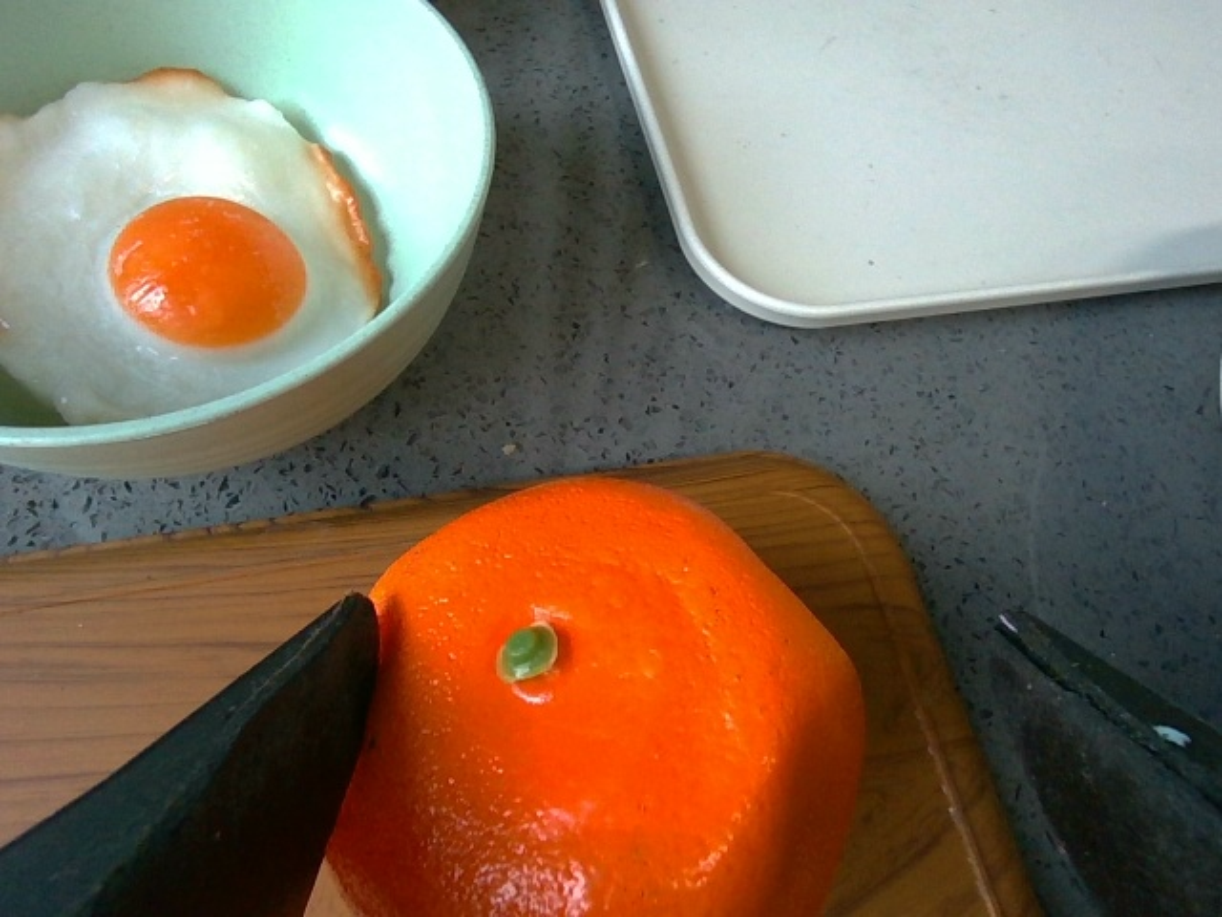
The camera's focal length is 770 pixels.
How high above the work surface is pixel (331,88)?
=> 2.6 cm.
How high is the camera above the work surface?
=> 15.9 cm.
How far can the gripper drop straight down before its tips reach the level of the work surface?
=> 6.1 cm.
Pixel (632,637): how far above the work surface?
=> 6.8 cm.
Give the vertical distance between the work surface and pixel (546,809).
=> 6.7 cm.
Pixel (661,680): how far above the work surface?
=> 6.9 cm.
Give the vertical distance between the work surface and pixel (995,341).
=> 0.0 cm.
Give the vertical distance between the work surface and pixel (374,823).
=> 5.7 cm.
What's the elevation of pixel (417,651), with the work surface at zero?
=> 5.8 cm.
